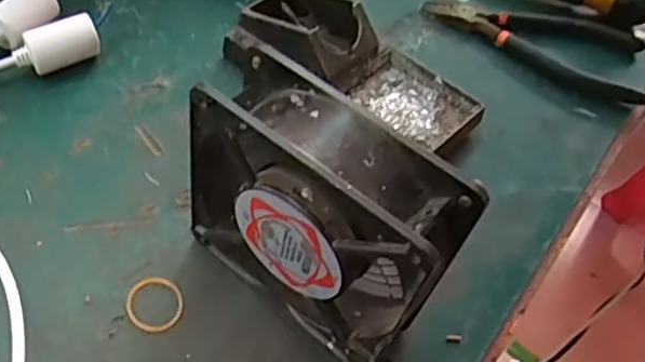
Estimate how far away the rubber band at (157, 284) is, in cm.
33.2
